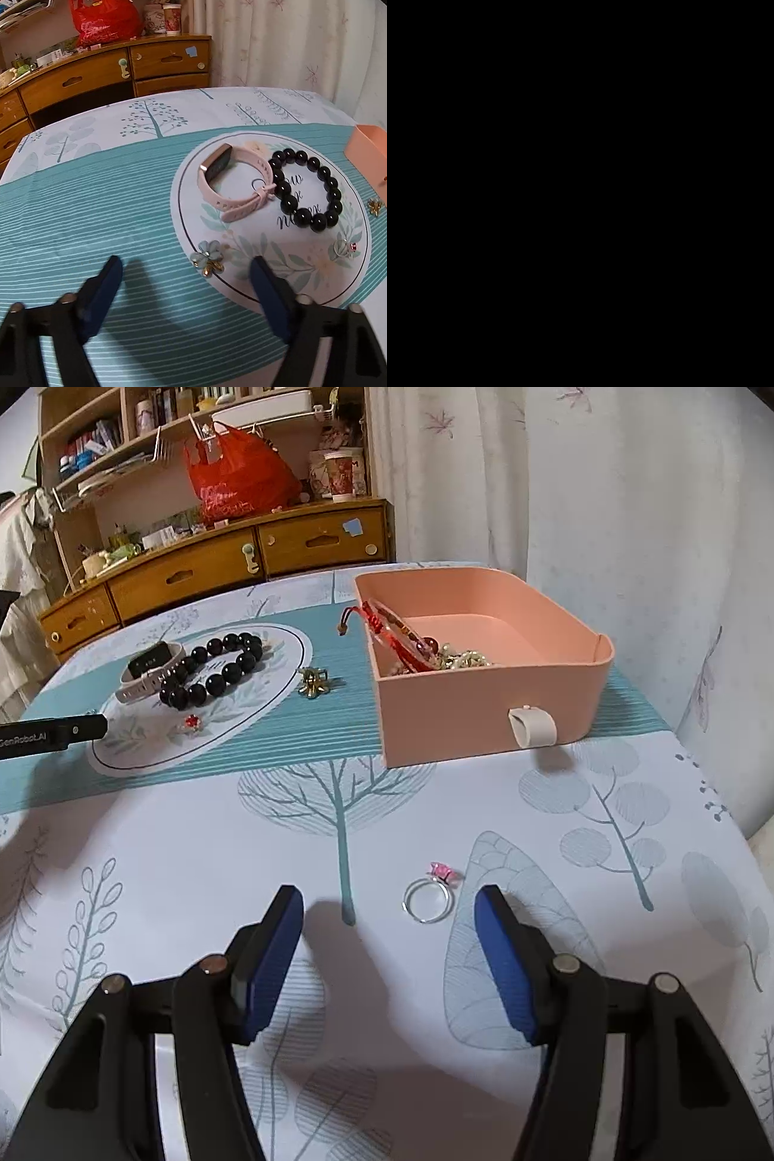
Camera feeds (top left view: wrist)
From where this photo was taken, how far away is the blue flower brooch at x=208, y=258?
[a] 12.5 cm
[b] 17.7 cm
a
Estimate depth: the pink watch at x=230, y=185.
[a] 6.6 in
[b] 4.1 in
a
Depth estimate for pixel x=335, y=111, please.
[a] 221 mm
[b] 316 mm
b
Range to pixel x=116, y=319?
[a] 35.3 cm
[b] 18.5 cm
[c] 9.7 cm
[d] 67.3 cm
c
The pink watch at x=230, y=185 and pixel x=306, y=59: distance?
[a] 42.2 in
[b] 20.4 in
b
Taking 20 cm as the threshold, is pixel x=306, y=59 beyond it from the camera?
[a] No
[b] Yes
b
